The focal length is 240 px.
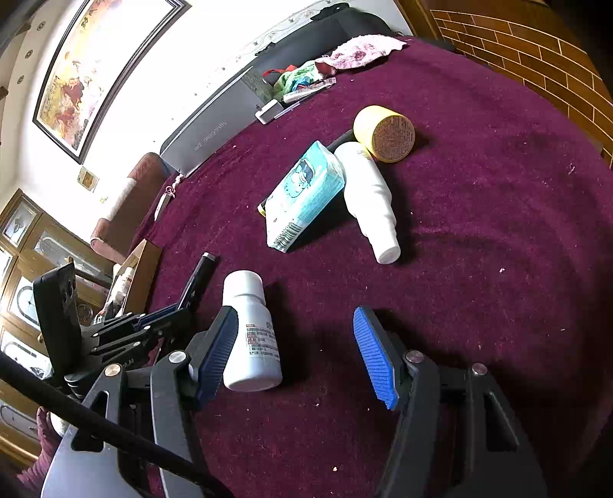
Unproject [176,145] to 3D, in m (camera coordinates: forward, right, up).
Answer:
(0.457, -0.272, 0.243)

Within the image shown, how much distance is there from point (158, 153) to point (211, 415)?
7.026 ft

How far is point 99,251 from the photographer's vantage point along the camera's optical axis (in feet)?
3.818

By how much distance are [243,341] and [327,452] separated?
0.077 meters

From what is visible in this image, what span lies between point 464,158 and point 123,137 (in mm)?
2320

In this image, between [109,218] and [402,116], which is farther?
[109,218]

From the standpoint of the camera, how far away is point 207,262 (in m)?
0.233

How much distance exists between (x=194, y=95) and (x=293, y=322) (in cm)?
184.5

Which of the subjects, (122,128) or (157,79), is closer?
(157,79)

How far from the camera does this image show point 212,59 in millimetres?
1145

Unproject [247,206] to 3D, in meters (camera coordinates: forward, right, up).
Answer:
(0.258, -0.052, 0.050)

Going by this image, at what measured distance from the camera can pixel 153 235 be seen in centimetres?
48.3

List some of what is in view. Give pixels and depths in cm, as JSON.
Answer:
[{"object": "tissue pack", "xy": [307, 192], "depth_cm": 14.7}, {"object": "white pill bottle", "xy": [251, 333], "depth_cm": 12.3}, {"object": "yellow jar", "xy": [385, 134], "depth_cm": 14.2}, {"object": "white spray bottle", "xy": [370, 195], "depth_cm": 12.7}]

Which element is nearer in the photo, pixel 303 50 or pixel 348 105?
pixel 348 105

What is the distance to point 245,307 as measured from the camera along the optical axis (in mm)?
138

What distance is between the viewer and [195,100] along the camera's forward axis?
137.4 cm

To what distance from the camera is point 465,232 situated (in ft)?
0.342

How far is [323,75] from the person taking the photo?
33.6cm
